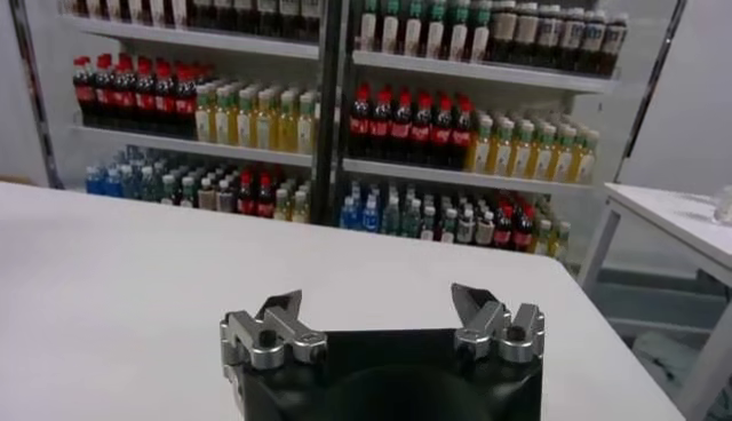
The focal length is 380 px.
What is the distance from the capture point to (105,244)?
0.526m

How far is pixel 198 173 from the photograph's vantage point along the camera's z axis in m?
1.516

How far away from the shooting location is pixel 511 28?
3.972 feet

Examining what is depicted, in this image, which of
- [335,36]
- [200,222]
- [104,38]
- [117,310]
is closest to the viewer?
[117,310]

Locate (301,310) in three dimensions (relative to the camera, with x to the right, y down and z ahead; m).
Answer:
(-0.081, 0.113, 0.448)

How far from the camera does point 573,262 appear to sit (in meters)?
1.478

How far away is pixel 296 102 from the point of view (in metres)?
1.342

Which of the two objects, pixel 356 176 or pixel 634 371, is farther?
pixel 356 176

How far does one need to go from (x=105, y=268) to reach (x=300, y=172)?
112.2 centimetres

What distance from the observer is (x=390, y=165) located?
1.328m

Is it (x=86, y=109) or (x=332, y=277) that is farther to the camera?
(x=86, y=109)

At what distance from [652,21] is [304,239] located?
1256 mm

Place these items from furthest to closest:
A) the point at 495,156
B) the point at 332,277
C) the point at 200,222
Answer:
the point at 495,156, the point at 200,222, the point at 332,277

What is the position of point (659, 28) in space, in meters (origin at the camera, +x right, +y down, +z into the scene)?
(0.848, -0.548, 1.104)

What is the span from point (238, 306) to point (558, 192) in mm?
1214

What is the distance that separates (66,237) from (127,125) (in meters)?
1.014

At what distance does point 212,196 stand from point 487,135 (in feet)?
3.353

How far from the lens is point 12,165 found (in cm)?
216.2

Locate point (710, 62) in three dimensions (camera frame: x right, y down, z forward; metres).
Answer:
(1.537, -0.689, 1.702)

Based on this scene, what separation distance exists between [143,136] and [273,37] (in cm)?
58.2

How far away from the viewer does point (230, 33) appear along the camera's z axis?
1.272 metres

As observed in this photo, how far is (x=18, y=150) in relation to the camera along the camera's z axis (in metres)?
2.120
